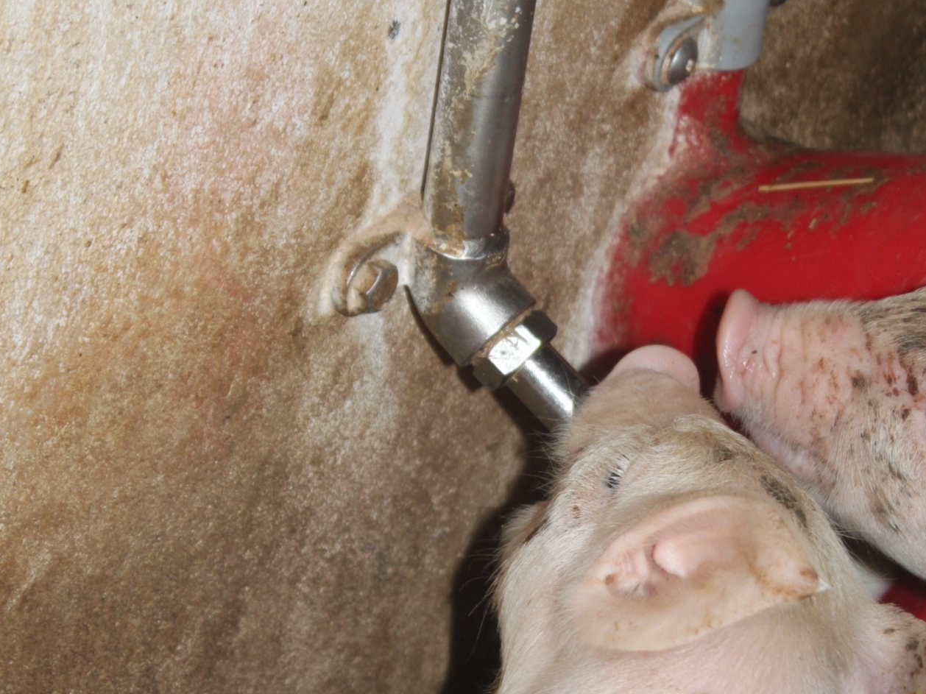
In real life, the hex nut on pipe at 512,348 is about 22 millimetres long.
